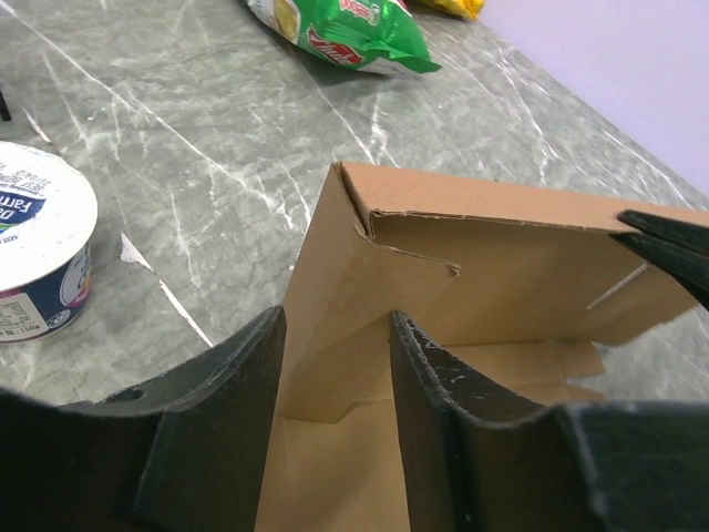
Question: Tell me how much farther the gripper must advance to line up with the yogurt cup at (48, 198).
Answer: 0.045 m

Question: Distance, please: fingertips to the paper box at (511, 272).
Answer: 0.088 m

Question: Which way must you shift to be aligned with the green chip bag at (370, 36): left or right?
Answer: right

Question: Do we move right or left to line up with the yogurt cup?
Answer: left

